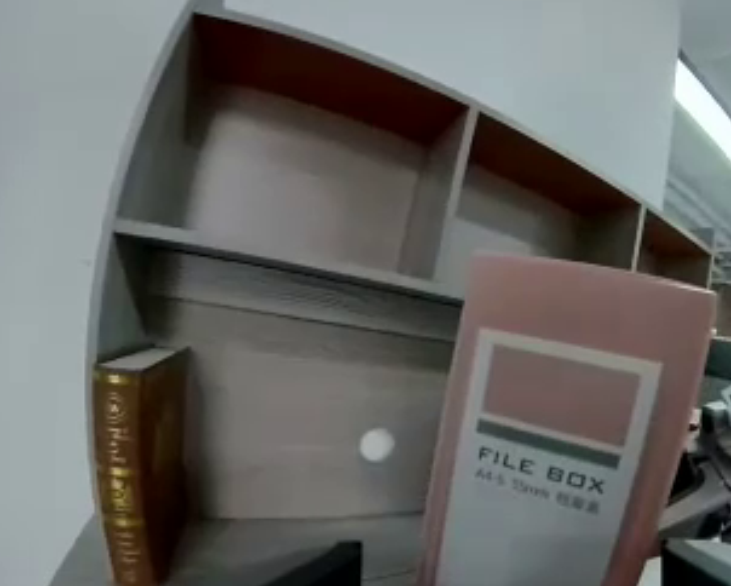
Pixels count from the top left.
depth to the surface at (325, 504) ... 485 mm
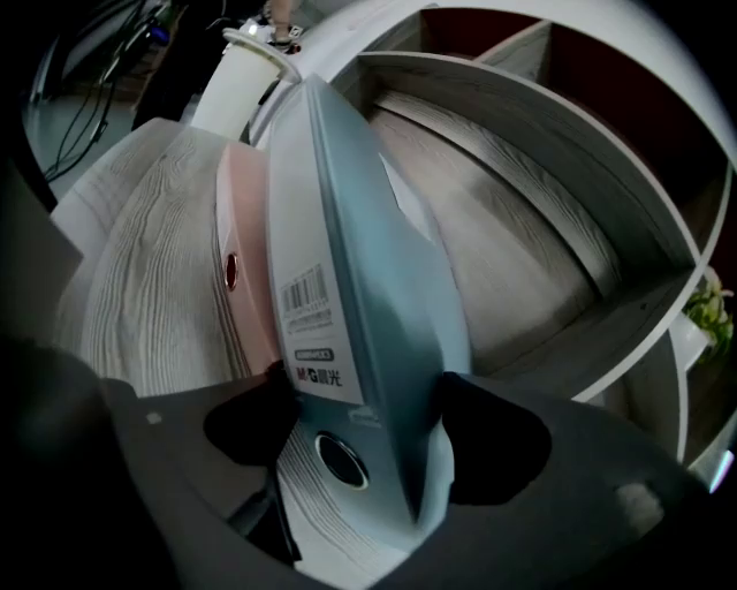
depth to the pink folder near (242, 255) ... 110 mm
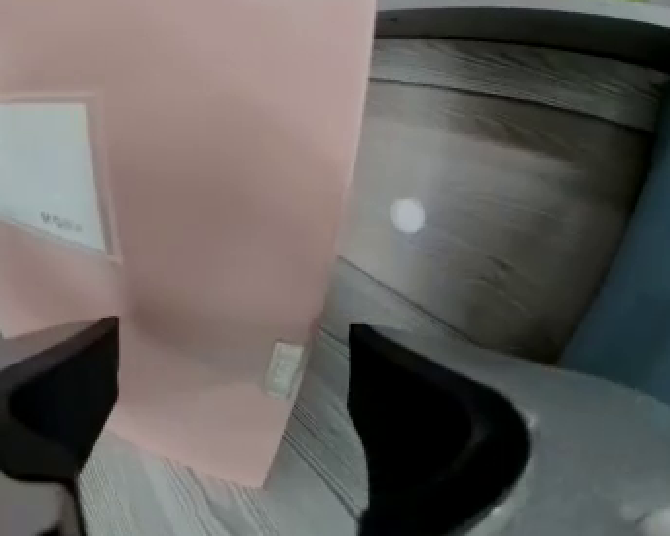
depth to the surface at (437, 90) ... 313 mm
